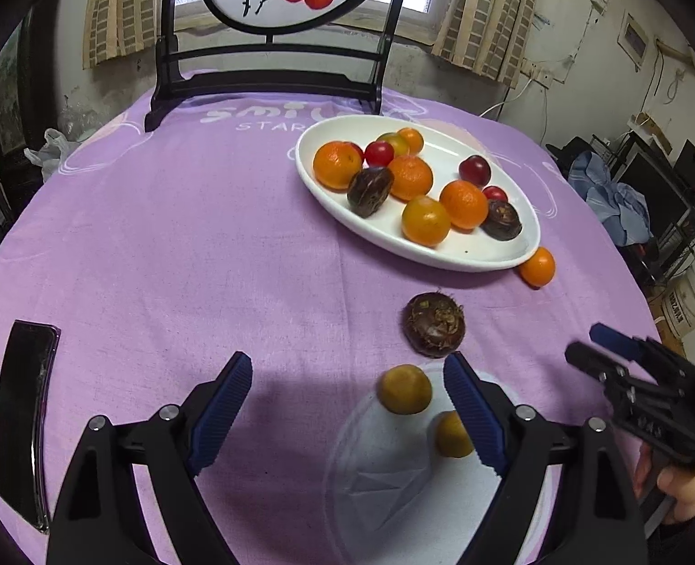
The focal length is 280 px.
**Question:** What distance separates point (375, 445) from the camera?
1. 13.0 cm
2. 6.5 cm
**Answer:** 1. 13.0 cm

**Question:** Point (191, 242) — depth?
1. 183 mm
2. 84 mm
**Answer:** 1. 183 mm

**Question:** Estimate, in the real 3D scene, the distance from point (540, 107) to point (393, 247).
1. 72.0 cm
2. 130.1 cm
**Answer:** 2. 130.1 cm

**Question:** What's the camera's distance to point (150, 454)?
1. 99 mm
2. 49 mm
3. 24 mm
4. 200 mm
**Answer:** 2. 49 mm

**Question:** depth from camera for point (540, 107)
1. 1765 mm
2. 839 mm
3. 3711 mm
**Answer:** 2. 839 mm

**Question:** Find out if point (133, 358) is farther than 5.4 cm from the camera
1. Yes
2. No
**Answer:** 1. Yes

